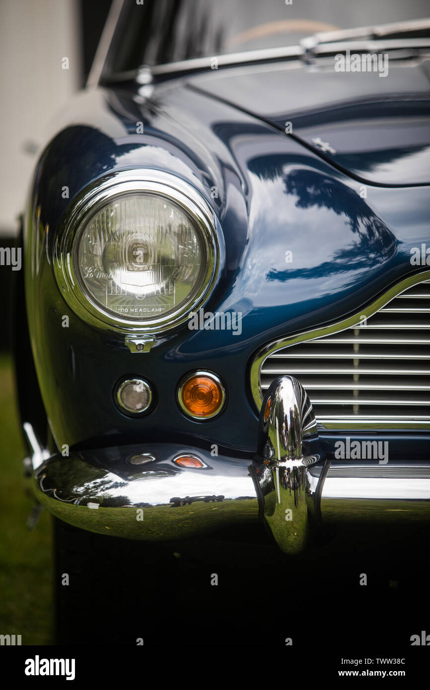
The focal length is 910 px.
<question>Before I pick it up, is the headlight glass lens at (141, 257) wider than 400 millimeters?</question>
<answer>nope</answer>
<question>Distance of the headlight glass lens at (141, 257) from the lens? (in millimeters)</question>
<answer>1145 millimeters</answer>
